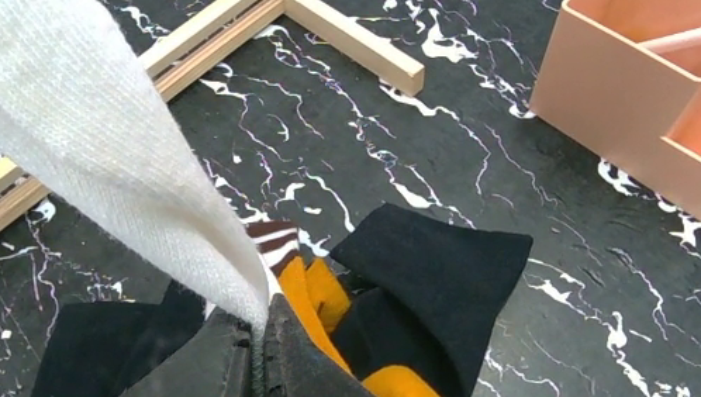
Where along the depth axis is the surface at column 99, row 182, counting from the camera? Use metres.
0.101
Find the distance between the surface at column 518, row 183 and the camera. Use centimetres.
40.5
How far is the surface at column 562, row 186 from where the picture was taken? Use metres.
0.403
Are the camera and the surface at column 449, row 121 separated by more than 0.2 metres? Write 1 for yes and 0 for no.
1
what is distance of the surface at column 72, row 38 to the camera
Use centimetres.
9.4
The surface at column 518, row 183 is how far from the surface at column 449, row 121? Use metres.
0.064
